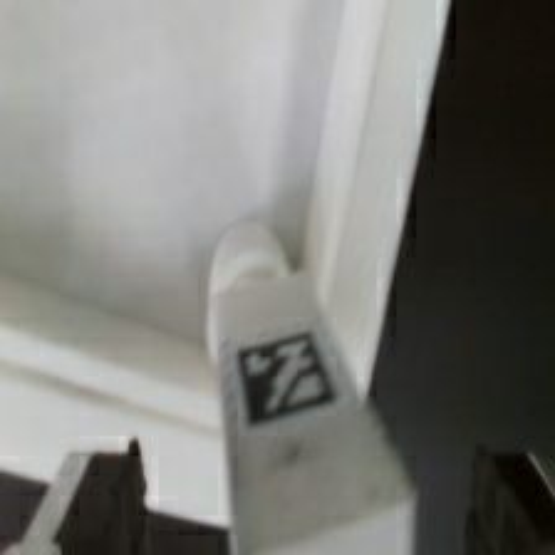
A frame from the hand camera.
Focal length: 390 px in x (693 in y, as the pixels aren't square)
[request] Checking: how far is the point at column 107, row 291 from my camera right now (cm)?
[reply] 15.5 cm
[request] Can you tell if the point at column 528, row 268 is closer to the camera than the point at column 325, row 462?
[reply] nope
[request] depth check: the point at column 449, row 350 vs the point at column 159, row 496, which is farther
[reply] the point at column 449, row 350
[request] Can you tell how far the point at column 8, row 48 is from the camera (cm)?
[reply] 13.5 cm
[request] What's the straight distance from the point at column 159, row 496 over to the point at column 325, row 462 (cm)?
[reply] 9.3 cm
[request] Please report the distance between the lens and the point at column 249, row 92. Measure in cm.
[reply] 15.1 cm
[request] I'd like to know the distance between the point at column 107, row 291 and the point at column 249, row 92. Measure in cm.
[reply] 7.1 cm
